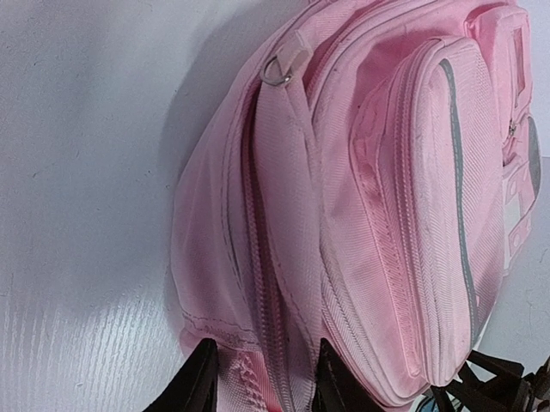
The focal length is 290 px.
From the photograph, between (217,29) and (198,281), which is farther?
(217,29)

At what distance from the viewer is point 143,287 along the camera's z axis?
124mm

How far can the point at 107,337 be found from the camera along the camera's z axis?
0.115 meters

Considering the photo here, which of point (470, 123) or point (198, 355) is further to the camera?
point (470, 123)

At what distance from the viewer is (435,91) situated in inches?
3.82

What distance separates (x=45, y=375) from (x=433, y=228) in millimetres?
190

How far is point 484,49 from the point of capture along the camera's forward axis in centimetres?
14.5

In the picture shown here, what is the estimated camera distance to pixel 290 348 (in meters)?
0.081

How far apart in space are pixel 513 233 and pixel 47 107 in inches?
14.43

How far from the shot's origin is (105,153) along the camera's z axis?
0.109 metres

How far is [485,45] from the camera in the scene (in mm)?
145

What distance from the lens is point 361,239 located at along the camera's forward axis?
0.374ft

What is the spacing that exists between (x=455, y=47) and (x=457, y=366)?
203 mm

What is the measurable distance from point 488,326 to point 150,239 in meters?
0.877

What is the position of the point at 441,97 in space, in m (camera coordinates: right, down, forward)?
(0.072, -0.043, 0.101)

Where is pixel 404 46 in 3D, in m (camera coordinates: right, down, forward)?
(0.068, -0.077, 0.121)

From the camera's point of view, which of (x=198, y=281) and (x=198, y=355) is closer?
(x=198, y=355)
